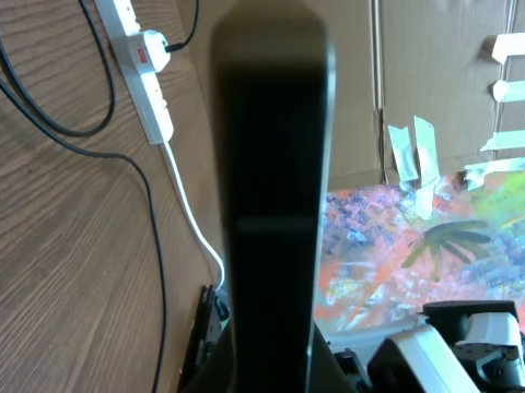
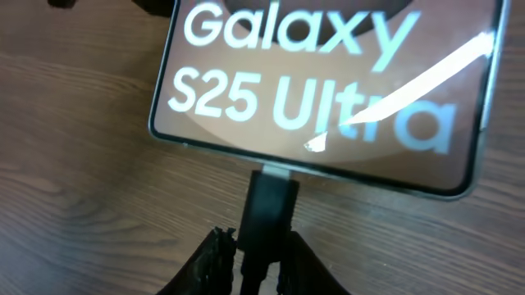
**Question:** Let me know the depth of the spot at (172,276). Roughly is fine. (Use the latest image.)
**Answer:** 261 millimeters

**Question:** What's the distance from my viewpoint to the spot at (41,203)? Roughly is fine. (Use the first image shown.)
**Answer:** 299 millimeters

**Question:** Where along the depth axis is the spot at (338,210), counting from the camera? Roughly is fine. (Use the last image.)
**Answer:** 233 millimeters

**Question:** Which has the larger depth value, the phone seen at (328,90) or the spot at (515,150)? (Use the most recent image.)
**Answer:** the spot at (515,150)

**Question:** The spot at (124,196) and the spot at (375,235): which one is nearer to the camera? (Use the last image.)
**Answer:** the spot at (375,235)

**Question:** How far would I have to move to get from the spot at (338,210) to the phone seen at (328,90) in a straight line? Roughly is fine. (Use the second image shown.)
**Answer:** 194 millimeters

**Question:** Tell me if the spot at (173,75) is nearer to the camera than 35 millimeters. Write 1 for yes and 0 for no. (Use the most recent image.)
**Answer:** 0

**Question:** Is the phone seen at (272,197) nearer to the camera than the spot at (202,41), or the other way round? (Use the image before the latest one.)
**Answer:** the phone seen at (272,197)

